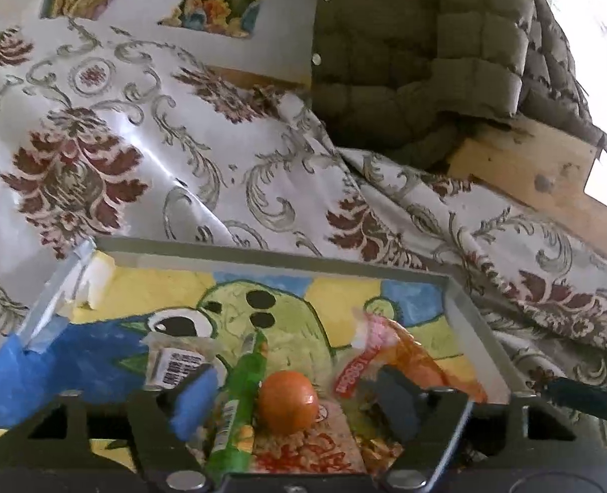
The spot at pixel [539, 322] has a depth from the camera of 29.2 cm.
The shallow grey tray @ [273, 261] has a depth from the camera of 34.1 cm.
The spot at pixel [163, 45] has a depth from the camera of 53.7 cm.
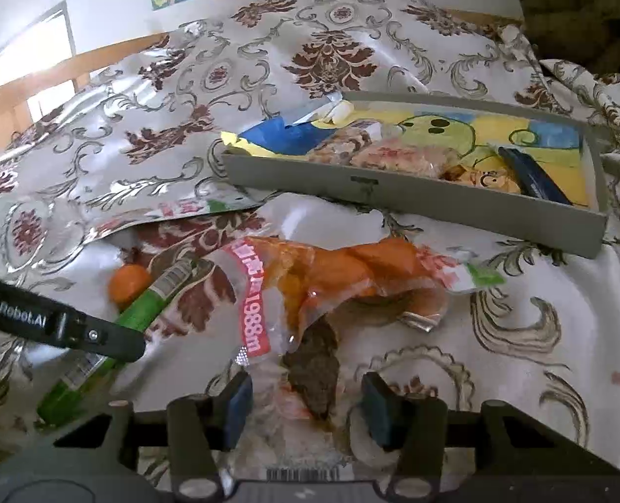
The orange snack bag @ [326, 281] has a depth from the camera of 15.0 cm.
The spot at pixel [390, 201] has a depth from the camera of 27.7 cm.
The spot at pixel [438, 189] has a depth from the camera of 24.9 cm.
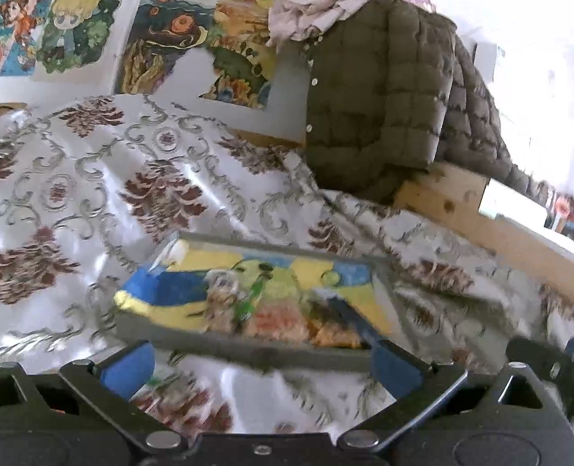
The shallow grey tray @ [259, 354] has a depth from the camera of 33.8 cm.
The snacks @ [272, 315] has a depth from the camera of 38.9 cm.
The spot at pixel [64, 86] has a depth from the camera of 86.5 cm.
